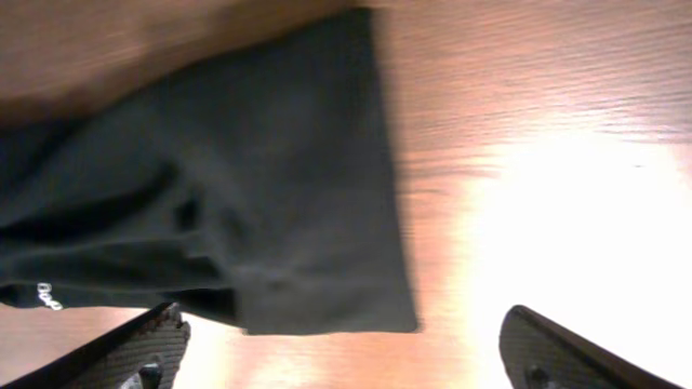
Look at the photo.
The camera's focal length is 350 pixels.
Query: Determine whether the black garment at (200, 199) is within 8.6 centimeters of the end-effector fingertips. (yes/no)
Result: no
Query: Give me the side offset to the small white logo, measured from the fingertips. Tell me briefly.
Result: About 24.2 centimeters to the left, I think.
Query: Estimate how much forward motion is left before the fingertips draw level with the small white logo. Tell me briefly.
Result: 15.0 centimeters forward.
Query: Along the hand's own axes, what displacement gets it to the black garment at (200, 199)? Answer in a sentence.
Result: You'd move 8.7 centimeters to the left, 2.1 centimeters down and 12.0 centimeters forward.
